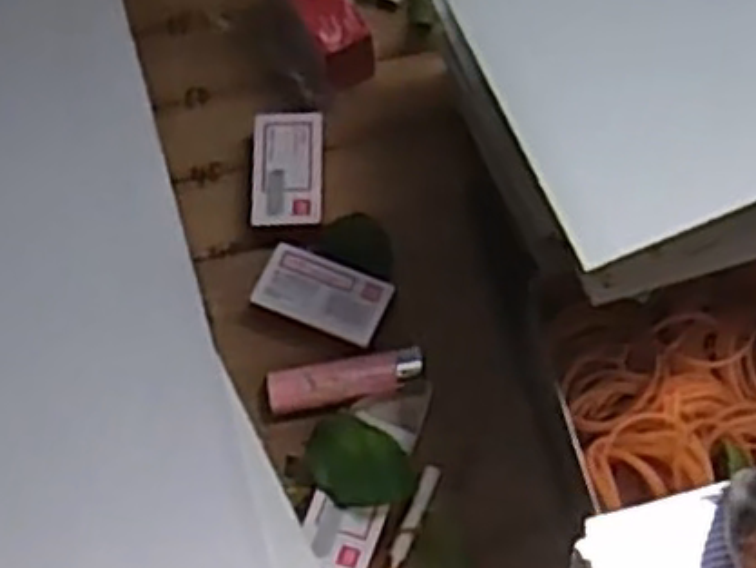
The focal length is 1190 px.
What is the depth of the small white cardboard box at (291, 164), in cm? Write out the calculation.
Opposite edges: (287, 113), (285, 229)
Physical span ~ 6.3 cm
Apparent span = sqrt((287 - 285)**2 + (229 - 113)**2) = 116 px
Depth = focal length * physical span / apparent span = 1190 * 6.3 / 116 = 64.6 cm
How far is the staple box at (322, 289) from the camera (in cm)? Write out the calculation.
Opposite edges: (261, 270), (383, 319)
Physical span ~ 6.9 cm
Apparent span = sqrt((383 - 261)**2 + (319 - 270)**2) = 131 px
Depth = focal length * physical span / apparent span = 1190 * 6.9 / 131 = 62.7 cm
